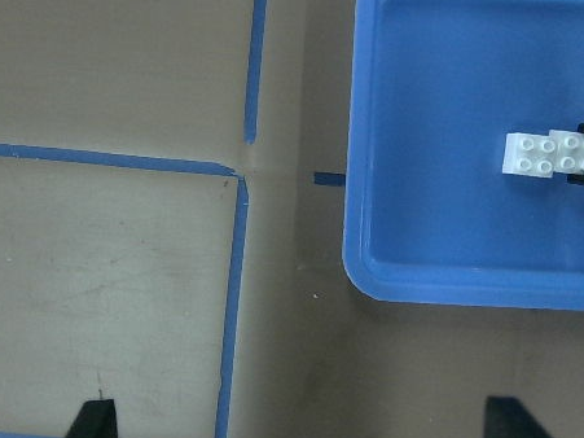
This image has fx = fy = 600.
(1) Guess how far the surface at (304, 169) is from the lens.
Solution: around 48.7 cm
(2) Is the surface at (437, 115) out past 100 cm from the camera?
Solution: no
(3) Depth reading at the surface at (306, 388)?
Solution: around 50.5 cm
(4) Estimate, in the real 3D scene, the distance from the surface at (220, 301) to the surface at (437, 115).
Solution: around 23.1 cm
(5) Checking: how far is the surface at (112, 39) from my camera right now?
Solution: around 47.0 cm
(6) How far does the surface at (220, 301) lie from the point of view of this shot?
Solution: around 49.5 cm
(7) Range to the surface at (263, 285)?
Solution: around 49.6 cm
